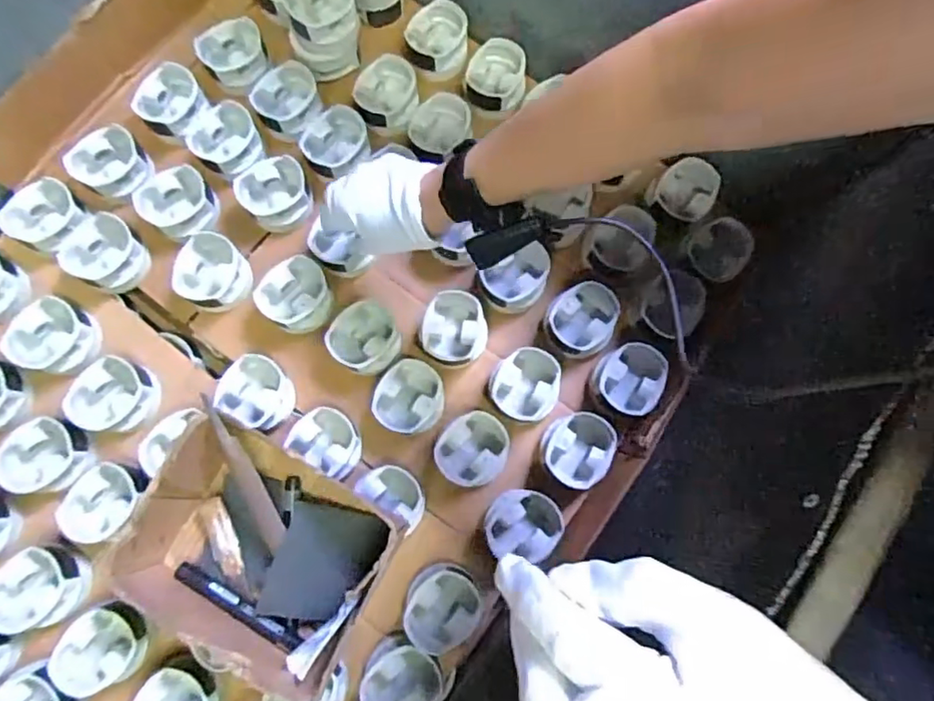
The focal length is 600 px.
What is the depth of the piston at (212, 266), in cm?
66.5
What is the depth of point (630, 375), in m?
0.622
